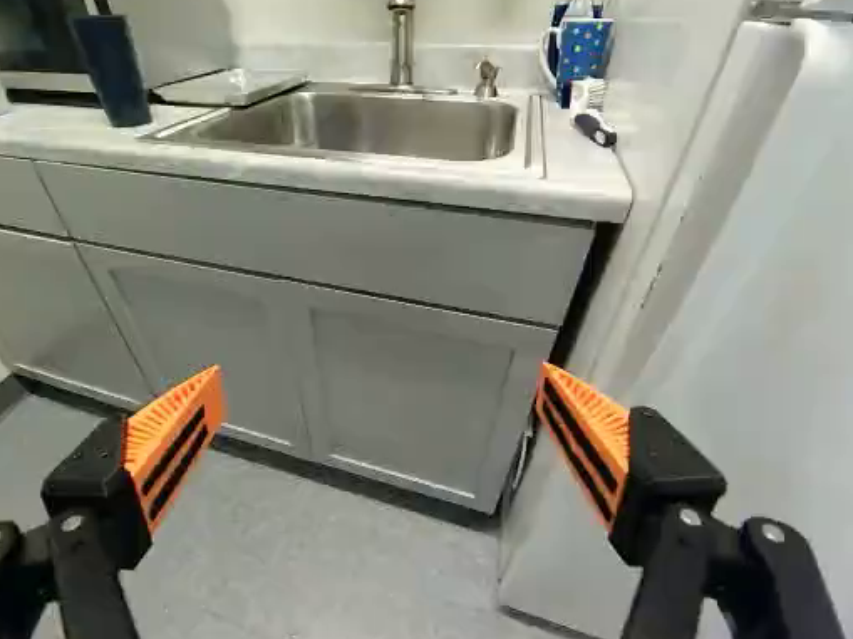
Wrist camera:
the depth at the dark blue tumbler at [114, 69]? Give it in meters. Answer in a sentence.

In camera coordinates, the dark blue tumbler at [114, 69] has a depth of 0.648 m.

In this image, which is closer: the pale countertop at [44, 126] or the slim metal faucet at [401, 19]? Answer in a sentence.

The pale countertop at [44, 126] and the slim metal faucet at [401, 19] differ in depth, and the closer of them is the pale countertop.

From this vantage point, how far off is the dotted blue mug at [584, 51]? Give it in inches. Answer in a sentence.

From the lens, the dotted blue mug at [584, 51] is about 29.3 in away.

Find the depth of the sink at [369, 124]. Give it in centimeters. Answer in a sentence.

In this image, the depth of the sink at [369, 124] is roughly 94.7 cm.

